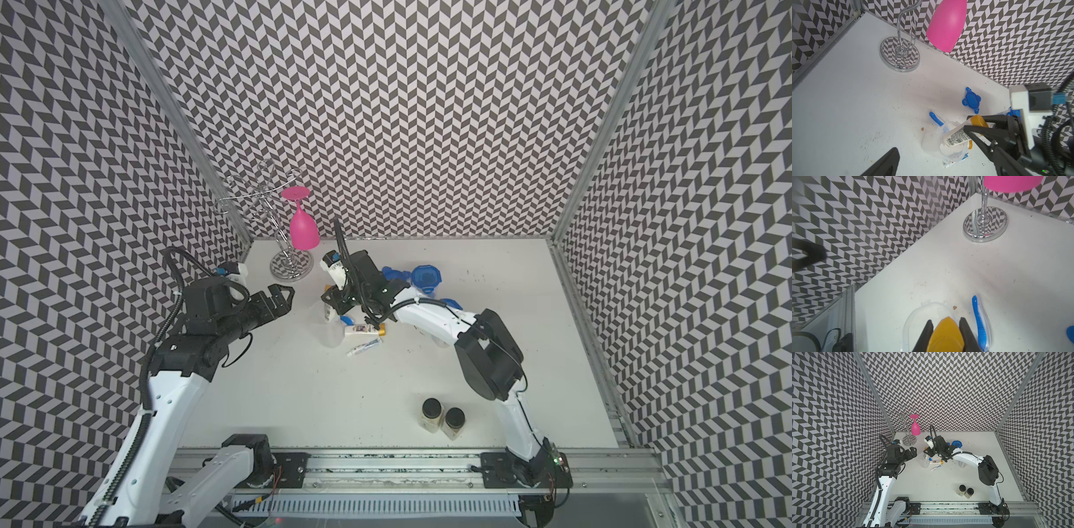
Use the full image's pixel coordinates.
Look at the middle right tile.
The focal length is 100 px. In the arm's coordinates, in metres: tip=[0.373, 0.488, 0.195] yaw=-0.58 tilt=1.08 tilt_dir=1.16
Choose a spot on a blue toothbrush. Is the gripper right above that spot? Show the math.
Blue toothbrush: at (980, 322)
Where the gripper would land: (941, 324)
Error right in the picture ≈ 0.042 m
Error up in the picture ≈ 0.020 m
Picture right, in the arm's axes = (cos(yaw), sin(yaw)) = (cos(-0.58), sin(-0.58)) = (0.836, -0.548)
Picture up, in the arm's axes = (-sin(yaw), cos(yaw)) = (0.548, 0.836)
Move = error right × picture right + error up × picture up = 0.042 × (0.836, -0.548) + 0.020 × (0.548, 0.836) = (0.046, -0.006) m
Target = tip + move = (0.373, 0.488) + (0.046, -0.006) = (0.419, 0.482) m
Length of the move = √(0.046² + (-0.006)²) = 0.046 m
Lined up (within 0.02 m)? 0.046 ≥ 0.02, so no
